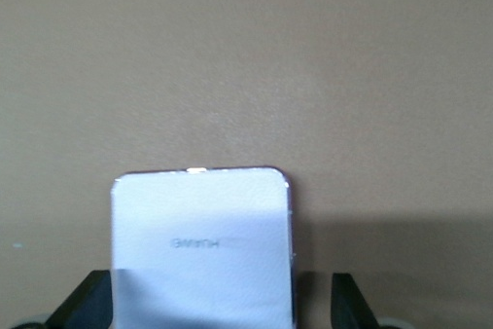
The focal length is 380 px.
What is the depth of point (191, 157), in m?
0.17
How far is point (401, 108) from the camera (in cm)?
15.7
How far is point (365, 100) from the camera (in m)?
0.16
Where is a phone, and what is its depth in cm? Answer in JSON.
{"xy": [203, 251], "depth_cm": 14.5}
